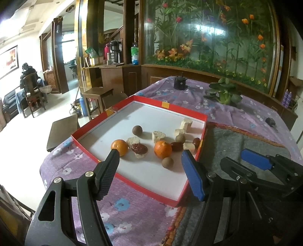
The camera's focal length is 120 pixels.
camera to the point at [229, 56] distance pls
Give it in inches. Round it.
around 38 inches
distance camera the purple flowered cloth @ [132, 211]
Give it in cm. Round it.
around 14 centimetres
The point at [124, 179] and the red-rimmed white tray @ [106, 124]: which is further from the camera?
the red-rimmed white tray @ [106, 124]
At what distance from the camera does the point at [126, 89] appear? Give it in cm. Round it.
around 155 centimetres
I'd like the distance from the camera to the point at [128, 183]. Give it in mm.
around 162 millimetres
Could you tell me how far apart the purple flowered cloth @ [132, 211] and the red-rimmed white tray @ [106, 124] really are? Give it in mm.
around 232 millimetres
